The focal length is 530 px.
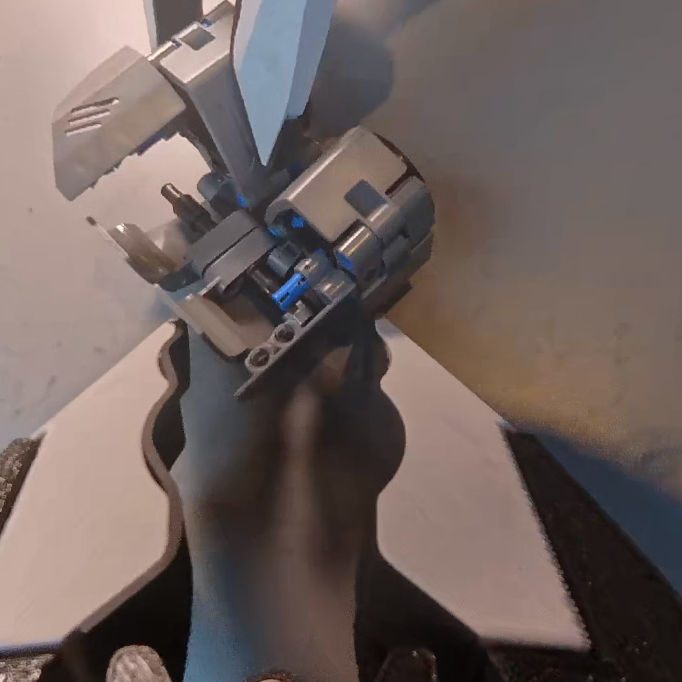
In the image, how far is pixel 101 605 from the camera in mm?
60

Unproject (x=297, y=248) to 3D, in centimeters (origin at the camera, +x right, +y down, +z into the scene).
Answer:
(-1.2, -2.3, 13.9)

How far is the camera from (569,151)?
17.3 centimetres

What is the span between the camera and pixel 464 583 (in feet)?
0.226

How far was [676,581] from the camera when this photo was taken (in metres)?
0.132

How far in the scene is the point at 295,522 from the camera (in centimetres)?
14.0

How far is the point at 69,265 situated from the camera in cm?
17.0

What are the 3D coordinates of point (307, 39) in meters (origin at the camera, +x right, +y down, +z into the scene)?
(-0.009, -0.067, 0.125)

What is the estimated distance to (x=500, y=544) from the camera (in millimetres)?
75

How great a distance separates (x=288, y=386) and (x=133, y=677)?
10.2cm

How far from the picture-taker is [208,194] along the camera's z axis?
6.01 inches
